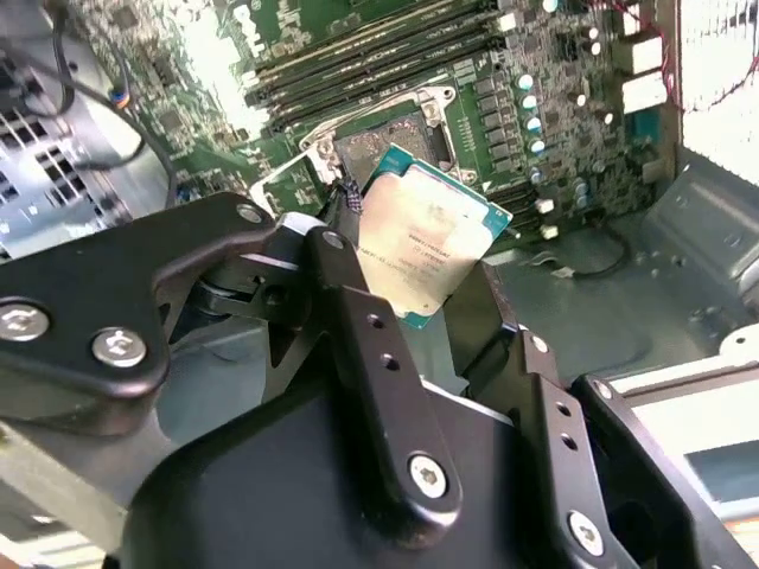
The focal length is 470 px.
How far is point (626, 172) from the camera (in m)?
0.311
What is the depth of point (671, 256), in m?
0.255
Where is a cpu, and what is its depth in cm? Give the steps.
Pixel: (427, 243)
Edges: (362, 206), (468, 273)
Apparent size = √((468 − 362)² + (273 − 206)²) = 125 px
True size ≈ 4.3 cm
Depth = focal length × true size ÷ apparent size = 470 × 4.3 ÷ 125 = 16.2 cm
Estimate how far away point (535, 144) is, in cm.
29.5
